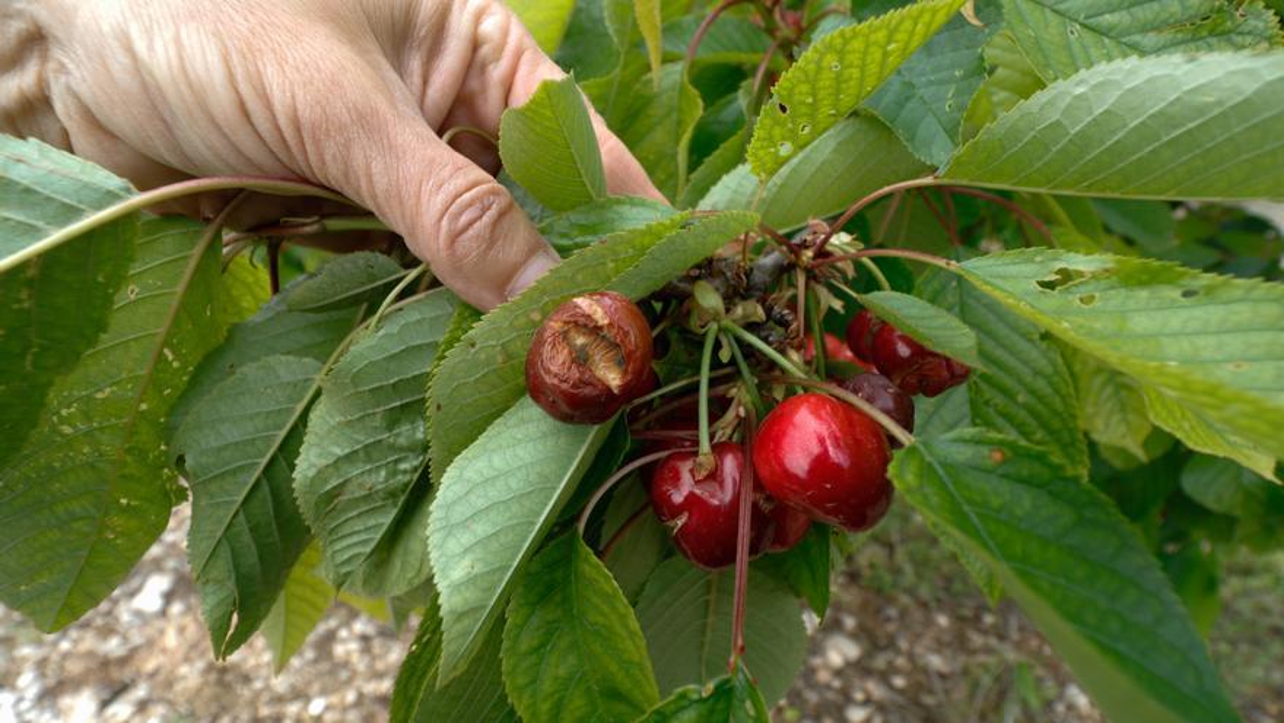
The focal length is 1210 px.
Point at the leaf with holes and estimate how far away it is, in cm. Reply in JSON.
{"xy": [375, 454], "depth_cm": 23.6}
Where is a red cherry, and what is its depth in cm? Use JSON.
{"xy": [825, 460], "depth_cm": 19.4}
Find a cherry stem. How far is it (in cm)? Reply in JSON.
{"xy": [741, 541], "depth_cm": 20.3}
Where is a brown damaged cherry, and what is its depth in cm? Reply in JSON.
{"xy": [590, 358], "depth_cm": 19.4}
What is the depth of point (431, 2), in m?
0.30
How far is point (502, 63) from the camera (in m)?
0.29
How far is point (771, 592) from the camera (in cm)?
25.3
